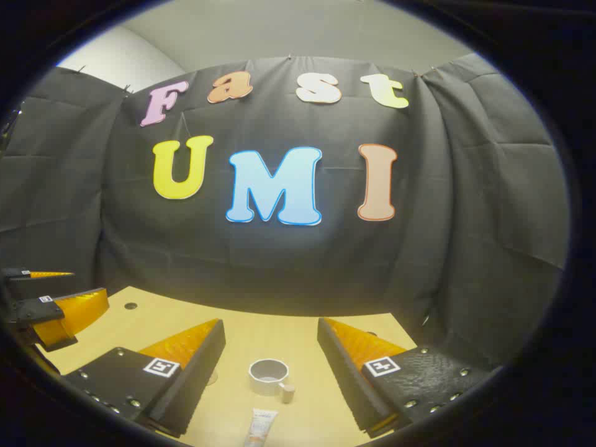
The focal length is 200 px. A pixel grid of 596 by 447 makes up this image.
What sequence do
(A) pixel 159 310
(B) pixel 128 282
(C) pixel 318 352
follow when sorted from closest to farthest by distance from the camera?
(C) pixel 318 352 < (A) pixel 159 310 < (B) pixel 128 282

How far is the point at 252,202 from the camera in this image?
2.507 ft

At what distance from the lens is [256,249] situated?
767 millimetres

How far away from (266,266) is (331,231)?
0.299 m

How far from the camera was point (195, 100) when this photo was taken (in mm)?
710

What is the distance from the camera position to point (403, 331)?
58.0 centimetres

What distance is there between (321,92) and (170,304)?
50.47 inches

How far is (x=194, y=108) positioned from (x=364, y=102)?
32.23 inches

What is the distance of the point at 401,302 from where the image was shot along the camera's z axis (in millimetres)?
787

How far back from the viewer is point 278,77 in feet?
2.388

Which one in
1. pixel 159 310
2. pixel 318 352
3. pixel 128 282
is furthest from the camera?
pixel 128 282

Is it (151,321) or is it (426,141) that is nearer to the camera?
(151,321)

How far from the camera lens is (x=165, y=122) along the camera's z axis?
0.694 metres

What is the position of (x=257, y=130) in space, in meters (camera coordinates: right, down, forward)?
(-0.157, -0.445, 0.743)

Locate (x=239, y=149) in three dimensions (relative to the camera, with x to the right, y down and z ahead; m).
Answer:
(-0.234, -0.351, 0.746)

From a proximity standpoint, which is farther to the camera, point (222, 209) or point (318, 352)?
point (222, 209)

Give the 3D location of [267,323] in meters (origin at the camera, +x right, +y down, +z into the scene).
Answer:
(-0.104, 0.424, 0.655)

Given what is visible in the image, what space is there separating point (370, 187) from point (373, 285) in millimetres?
466

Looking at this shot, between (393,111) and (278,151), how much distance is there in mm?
634

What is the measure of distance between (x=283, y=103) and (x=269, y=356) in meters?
1.090

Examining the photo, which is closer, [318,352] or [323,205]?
[318,352]

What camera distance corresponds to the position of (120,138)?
2.175ft

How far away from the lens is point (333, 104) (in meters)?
0.745
